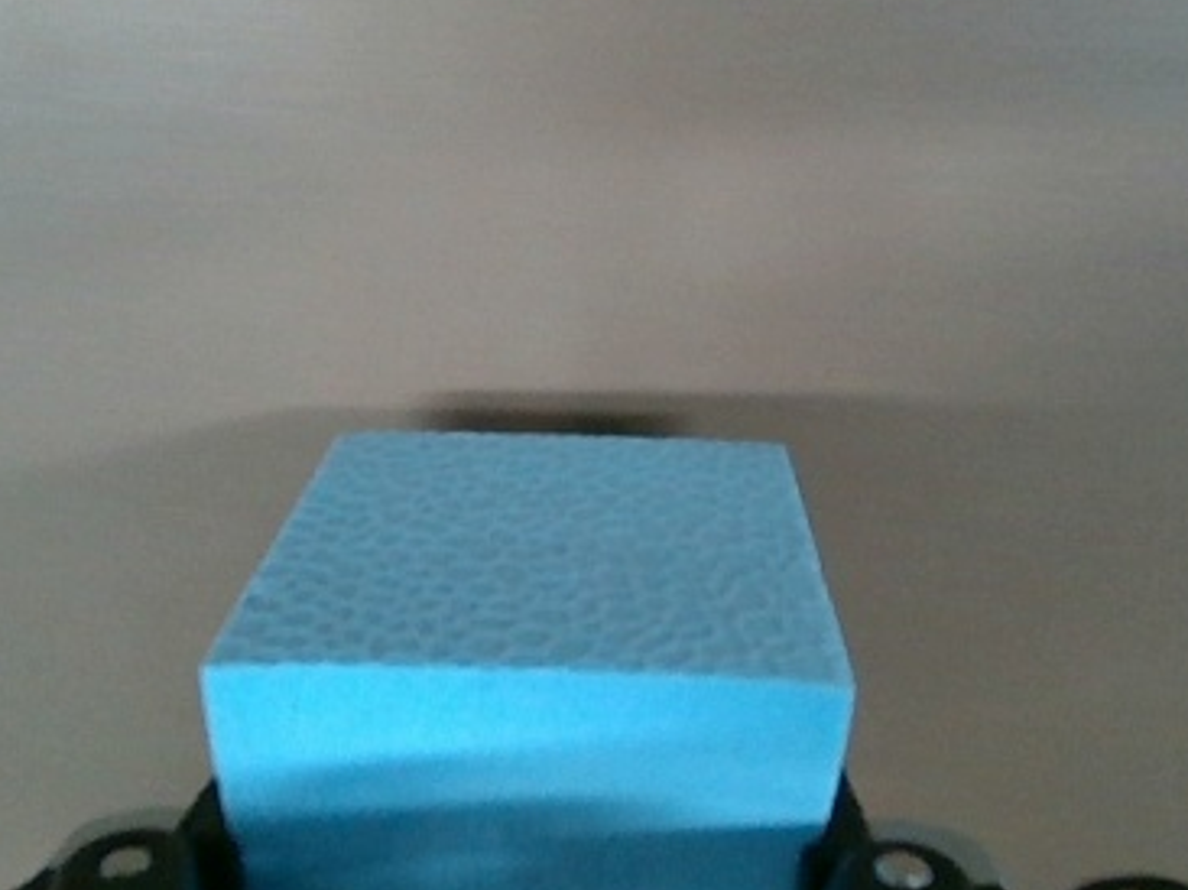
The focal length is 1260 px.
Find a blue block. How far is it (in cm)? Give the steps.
Pixel: (530, 677)
Edge pixels: (215, 761), (842, 761)
Size in pixels = 842 − 215 = 627 px
Real size ≈ 5.9 cm
Depth = focal length × real size / size in pixels = 1260 × 5.9 / 627 = 11.9 cm
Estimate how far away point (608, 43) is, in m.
0.165
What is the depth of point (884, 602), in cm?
18.6
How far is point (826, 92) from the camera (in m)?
0.167
